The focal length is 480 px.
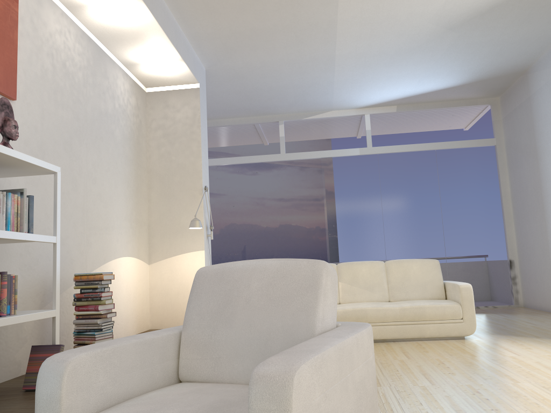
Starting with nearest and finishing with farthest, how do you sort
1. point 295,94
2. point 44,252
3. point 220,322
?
1. point 220,322
2. point 44,252
3. point 295,94

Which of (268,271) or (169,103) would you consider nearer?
(268,271)

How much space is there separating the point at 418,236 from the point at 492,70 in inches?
113

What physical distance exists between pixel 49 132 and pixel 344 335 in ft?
10.7

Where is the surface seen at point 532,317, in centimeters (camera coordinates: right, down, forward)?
(346, 149, 641)

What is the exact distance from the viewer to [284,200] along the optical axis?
14590 millimetres

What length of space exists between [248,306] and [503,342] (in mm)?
3718

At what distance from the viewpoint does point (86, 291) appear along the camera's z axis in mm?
3712

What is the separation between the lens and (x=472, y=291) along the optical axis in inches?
195

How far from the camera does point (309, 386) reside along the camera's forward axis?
4.08 feet

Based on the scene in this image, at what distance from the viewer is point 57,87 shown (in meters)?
4.05

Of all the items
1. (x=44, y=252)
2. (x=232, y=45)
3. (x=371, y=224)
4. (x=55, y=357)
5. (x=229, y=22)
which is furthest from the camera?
(x=371, y=224)

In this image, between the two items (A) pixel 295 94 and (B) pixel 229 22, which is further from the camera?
(A) pixel 295 94

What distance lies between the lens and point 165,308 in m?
5.83

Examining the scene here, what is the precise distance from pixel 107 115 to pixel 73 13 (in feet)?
3.40

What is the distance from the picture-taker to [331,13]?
17.3 ft

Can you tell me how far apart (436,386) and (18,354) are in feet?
9.37

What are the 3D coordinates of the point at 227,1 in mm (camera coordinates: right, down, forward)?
(-492, -2122, 4932)

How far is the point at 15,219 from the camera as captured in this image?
2775mm

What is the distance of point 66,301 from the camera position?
400cm

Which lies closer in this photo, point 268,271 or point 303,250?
point 268,271

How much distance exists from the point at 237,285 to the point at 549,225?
6.24m

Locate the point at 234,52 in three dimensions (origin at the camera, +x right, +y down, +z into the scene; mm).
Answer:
(-525, -1966, 6087)
